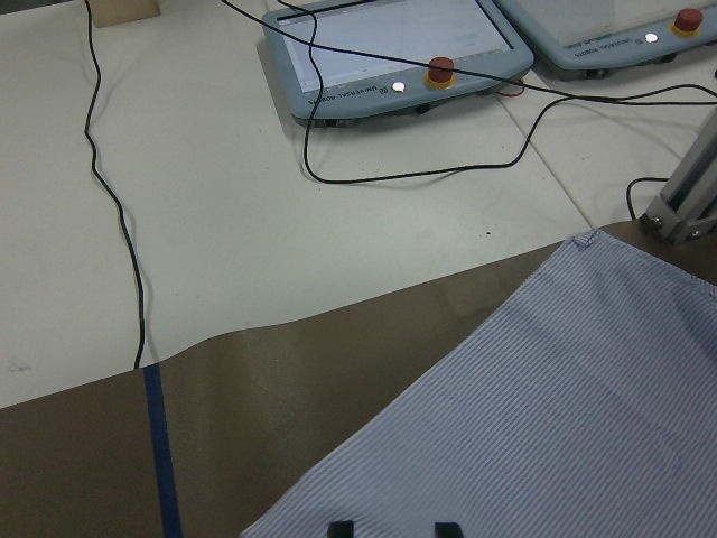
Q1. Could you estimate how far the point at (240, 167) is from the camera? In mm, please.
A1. 579 millimeters.

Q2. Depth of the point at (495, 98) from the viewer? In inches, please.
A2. 24.8 inches.

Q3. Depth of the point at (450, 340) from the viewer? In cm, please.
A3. 34.2 centimeters.

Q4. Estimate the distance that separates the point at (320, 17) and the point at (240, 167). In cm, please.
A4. 24.9 centimeters.

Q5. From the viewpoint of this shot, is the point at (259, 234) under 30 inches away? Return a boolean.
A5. True

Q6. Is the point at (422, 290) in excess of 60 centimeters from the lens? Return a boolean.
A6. False

